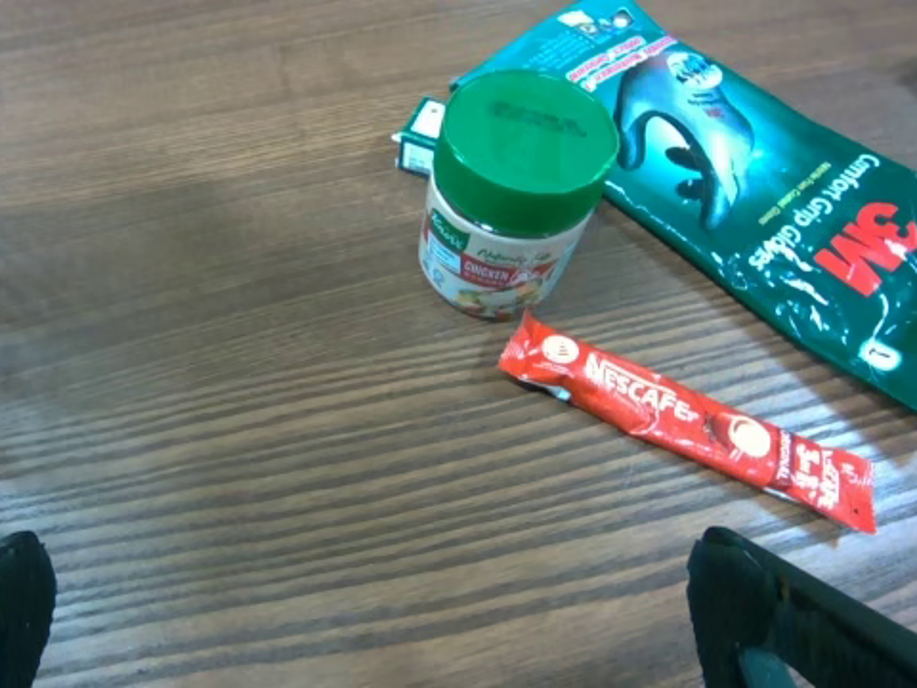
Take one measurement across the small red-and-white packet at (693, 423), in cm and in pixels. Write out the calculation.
True span ≈ 15.1 cm
Edge pixels: (509, 343), (870, 500)
Apparent span = √((870 − 509)² + (500 − 343)²) = 394 px
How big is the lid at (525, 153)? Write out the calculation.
True span ≈ 6.1 cm
Edge pixels: (441, 126), (604, 180)
Apparent span = √((604 − 441)² + (180 − 126)²) = 172 px
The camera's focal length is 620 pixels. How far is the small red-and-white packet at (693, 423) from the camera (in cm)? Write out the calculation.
Distance from the camera = focal length × true span / apparent span = 620 × 15.1 / 394 = 23.8 cm
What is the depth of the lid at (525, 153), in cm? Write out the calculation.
Distance from the camera = focal length × true span / apparent span = 620 × 6.1 / 172 = 22.0 cm
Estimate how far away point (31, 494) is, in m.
0.239
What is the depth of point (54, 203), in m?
0.310
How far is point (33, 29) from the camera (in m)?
0.378
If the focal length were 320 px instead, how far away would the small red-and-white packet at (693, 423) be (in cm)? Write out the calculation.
Distance from the camera = focal length × true span / apparent span = 320 × 15.1 / 394 = 12.3 cm
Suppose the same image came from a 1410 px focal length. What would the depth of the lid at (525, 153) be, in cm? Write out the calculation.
Distance from the camera = focal length × true span / apparent span = 1410 × 6.1 / 172 = 50.0 cm
